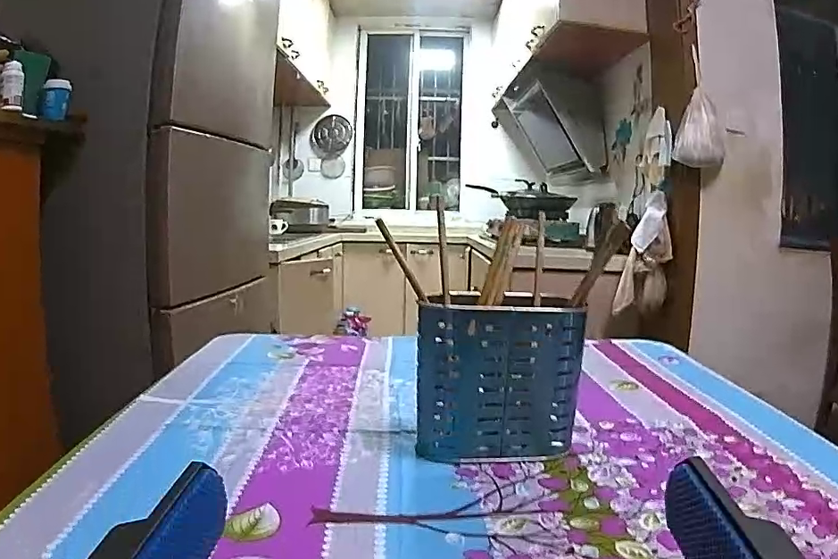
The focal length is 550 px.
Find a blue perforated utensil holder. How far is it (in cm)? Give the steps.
Position in the image: (497, 373)
Edges: (418, 377), (578, 377)
Size in pixels = 578 - 418 = 160 px
Actual size ≈ 14.0 cm
Distance = focal length × actual size / size in pixels = 550 × 14.0 / 160 = 48.1 cm
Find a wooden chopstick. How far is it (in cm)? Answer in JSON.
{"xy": [581, 296], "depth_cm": 47.3}
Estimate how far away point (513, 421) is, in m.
0.471
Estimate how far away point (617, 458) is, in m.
0.482
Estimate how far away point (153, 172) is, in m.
0.907
